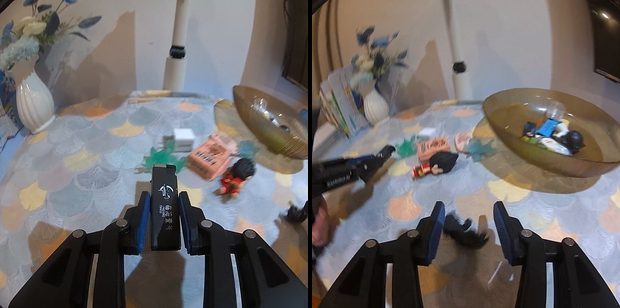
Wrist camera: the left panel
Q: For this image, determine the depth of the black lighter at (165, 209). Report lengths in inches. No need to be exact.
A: 4
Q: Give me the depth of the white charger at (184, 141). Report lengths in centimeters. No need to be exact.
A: 20
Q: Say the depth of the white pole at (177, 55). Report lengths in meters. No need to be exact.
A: 0.25
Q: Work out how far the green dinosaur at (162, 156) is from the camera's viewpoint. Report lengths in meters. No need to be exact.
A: 0.18
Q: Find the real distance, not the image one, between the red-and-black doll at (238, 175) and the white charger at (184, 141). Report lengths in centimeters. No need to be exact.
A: 9
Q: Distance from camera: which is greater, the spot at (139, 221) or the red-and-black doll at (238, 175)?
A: red-and-black doll at (238, 175)
